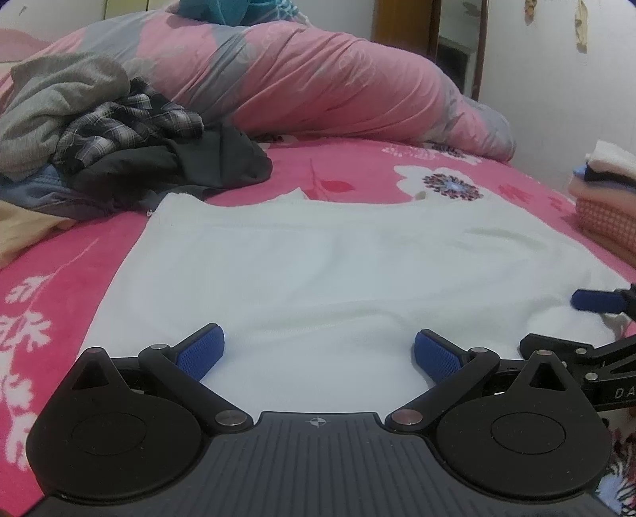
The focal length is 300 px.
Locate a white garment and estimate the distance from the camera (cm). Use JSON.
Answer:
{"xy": [318, 271], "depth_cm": 19.8}

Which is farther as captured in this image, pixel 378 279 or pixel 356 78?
pixel 356 78

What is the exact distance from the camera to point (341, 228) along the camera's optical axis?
0.26m

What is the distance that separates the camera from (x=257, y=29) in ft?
1.47

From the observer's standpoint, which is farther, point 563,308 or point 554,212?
point 554,212

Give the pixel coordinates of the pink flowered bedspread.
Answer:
(48,302)

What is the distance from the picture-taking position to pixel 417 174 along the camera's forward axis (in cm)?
50.2

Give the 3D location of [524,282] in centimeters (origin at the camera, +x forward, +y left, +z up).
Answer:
(20.4, -16.9, -1.7)

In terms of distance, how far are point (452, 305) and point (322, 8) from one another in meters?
2.55

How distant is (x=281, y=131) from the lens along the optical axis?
60.7 centimetres

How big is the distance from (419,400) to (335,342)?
0.231 feet

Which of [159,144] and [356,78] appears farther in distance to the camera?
[356,78]

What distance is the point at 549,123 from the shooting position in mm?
1150

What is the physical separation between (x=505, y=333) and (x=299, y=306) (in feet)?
0.42

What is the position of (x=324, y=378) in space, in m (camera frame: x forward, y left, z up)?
(0.117, -0.002, -0.048)

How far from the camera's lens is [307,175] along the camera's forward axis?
42.9 centimetres

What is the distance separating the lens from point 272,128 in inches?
22.92

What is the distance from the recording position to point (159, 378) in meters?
0.07

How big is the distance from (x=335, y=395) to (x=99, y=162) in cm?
32.0
